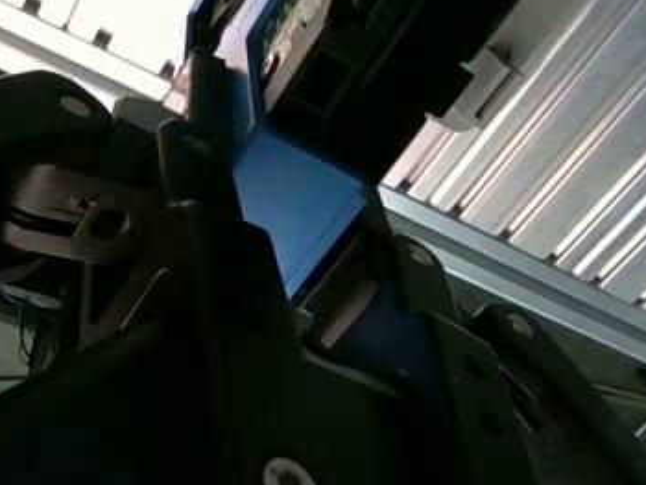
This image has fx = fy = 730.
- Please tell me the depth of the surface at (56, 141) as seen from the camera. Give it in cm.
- 9.6 centimeters
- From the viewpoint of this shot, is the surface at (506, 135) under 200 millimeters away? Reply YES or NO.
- NO
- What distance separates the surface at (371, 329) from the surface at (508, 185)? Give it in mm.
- 365 millimeters
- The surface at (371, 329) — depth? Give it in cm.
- 11.7 centimeters
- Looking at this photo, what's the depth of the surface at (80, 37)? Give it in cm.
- 36.9 centimeters
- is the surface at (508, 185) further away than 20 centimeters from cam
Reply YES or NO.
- YES
